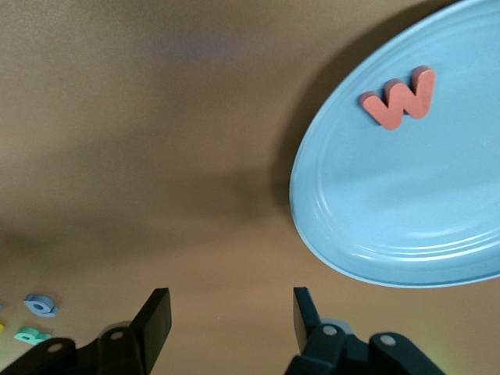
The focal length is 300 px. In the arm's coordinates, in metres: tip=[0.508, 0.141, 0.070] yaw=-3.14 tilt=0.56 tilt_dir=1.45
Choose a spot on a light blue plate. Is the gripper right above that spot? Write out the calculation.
Light blue plate: at (396, 207)
Where the gripper would land: (243, 207)
Offset right in the picture ≈ 0.106 m
Offset up in the picture ≈ 0.009 m
Picture right, in the arm's axes = (cos(yaw), sin(yaw)) = (cos(-3.14), sin(-3.14)) = (-1.000, -0.002)
Picture up, in the arm's axes = (-sin(yaw), cos(yaw)) = (0.002, -1.000)
Move = offset right × picture right + offset up × picture up = 0.106 × (-1.000, -0.002) + 0.009 × (0.002, -1.000) = (-0.106, -0.009) m
Goal = tip + move = (0.508, 0.141) + (-0.106, -0.009) = (0.402, 0.132) m
Length of the move = √((-0.106)² + (-0.009)²) = 0.106 m
Lined up (within 0.02 m)? 0.106 ≥ 0.02, so no
